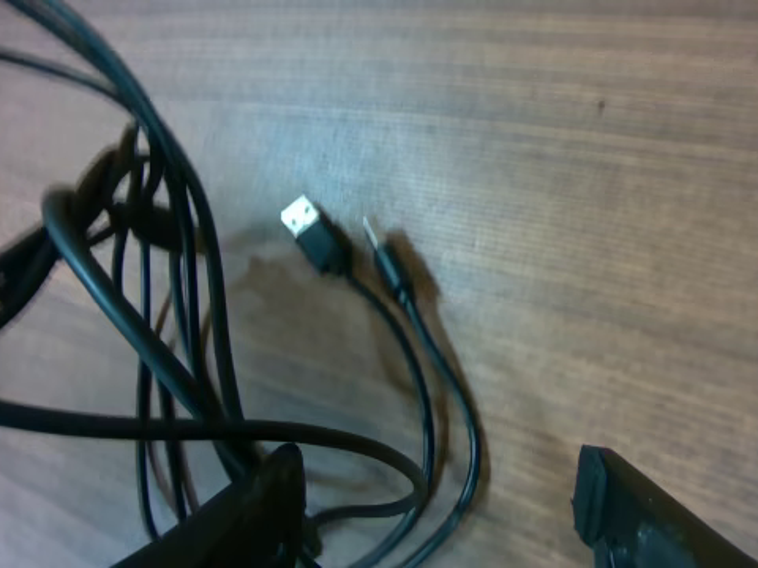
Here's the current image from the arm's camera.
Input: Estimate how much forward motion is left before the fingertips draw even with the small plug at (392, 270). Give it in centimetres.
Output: 8.6 centimetres.
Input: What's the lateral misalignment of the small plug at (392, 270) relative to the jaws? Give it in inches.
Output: Maybe 0.8 inches to the left.
